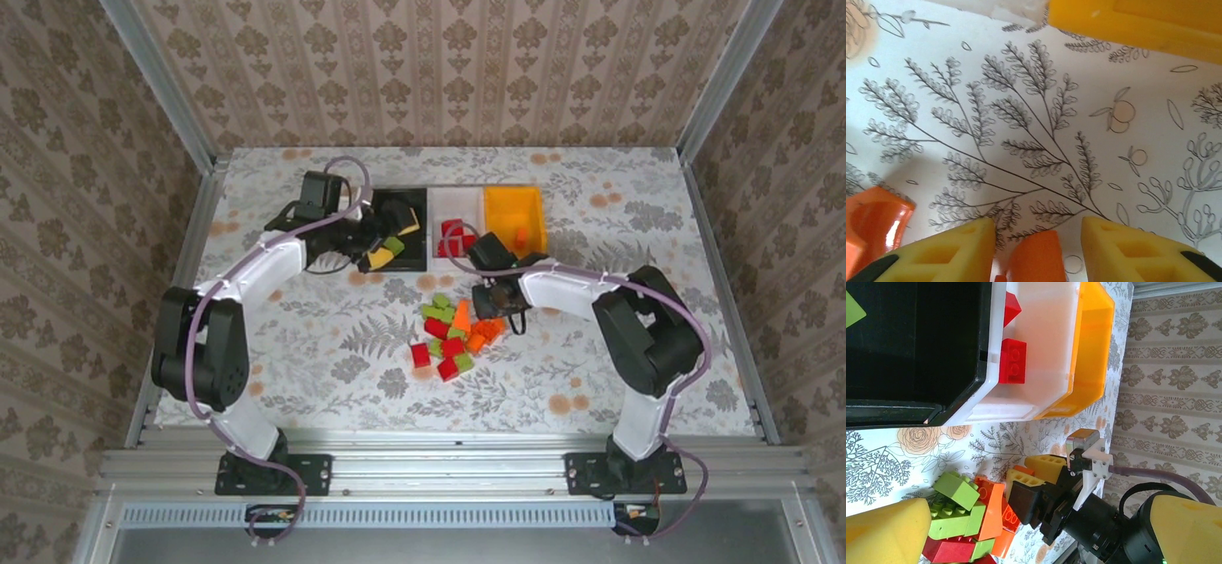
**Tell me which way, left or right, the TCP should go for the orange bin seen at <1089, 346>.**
right

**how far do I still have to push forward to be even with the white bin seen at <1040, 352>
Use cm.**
20.2 cm

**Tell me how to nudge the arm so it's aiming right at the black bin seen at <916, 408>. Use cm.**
8.3 cm left / 1.3 cm up

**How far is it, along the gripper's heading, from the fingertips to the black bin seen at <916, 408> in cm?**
7.4 cm

